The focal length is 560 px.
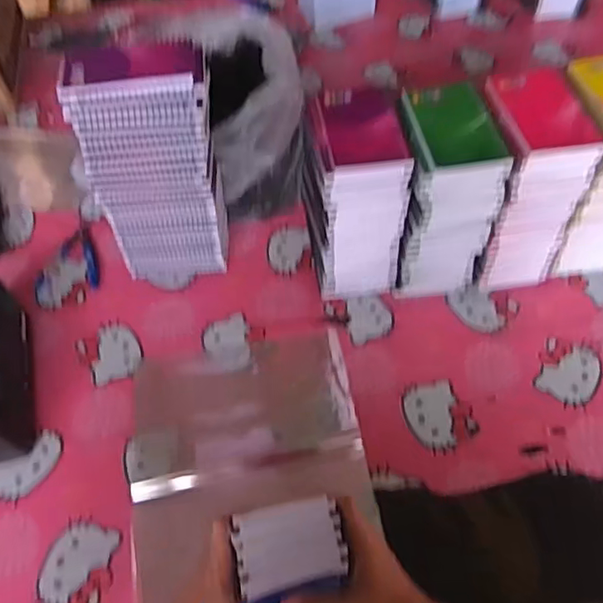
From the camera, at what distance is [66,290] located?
30.09 inches

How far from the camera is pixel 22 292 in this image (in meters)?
0.759

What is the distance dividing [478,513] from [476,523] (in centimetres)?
1.1

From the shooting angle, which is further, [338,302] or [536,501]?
[338,302]

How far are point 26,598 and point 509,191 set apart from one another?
0.644 metres

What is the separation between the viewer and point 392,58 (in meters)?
1.055

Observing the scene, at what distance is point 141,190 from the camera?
0.645 metres

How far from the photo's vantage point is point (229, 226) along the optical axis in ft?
2.644

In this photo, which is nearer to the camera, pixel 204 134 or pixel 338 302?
pixel 204 134

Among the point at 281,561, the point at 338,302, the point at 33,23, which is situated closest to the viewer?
the point at 281,561

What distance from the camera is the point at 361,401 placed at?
2.136ft

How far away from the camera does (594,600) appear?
53.4cm

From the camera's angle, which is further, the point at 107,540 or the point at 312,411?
the point at 312,411

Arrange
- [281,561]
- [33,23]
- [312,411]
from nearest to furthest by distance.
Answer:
[281,561]
[312,411]
[33,23]

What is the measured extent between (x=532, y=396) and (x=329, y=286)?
0.911 ft

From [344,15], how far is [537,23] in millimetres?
390

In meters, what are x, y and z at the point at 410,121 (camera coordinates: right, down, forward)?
(0.115, -0.190, 0.589)

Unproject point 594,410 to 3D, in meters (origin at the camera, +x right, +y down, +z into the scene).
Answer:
(0.337, 0.126, 0.642)

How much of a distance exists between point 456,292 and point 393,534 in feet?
1.049

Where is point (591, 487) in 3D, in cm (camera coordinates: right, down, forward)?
(31.0, 19.8, 59.5)

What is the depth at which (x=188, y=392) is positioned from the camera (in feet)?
2.203

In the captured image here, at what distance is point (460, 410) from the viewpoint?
64.4cm

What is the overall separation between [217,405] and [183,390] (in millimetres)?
46
